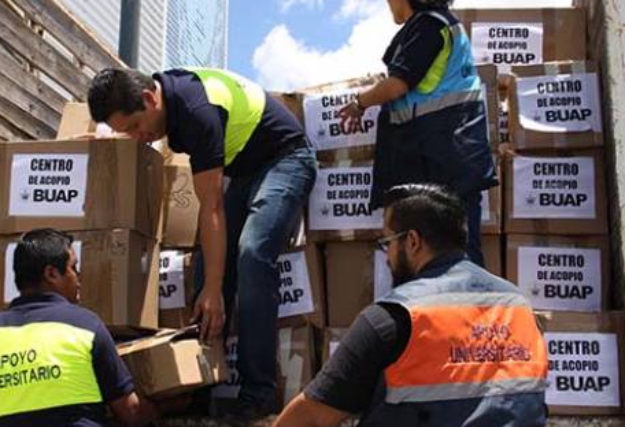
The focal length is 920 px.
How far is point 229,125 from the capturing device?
3171 mm

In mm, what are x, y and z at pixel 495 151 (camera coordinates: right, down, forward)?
(649, -222, 3293)

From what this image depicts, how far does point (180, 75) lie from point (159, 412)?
1.15m

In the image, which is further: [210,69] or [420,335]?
[210,69]

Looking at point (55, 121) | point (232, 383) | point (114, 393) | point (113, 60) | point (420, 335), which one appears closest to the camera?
point (420, 335)

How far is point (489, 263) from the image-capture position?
3.22 meters

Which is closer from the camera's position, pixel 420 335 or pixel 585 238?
pixel 420 335

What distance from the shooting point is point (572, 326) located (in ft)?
9.60

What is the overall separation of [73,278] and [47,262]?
12 centimetres

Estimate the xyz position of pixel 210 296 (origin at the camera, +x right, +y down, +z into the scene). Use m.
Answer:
(-0.33, 0.27, 2.96)

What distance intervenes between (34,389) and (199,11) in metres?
6.71

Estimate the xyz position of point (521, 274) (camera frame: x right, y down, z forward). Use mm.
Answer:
(708, 206, 3157)

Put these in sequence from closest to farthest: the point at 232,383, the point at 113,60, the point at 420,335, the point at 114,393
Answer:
the point at 420,335 < the point at 114,393 < the point at 232,383 < the point at 113,60

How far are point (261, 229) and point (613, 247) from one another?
1171mm

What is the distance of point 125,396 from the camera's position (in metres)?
2.61

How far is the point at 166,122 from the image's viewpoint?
3123 mm

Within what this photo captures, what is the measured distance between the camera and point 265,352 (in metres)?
2.96

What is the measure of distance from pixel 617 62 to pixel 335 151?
1.04m

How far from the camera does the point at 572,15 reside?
3672 millimetres

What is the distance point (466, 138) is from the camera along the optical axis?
3012 mm

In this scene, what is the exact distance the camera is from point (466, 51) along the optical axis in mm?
3131

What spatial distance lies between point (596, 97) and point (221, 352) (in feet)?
5.21

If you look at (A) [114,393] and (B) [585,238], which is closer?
(A) [114,393]
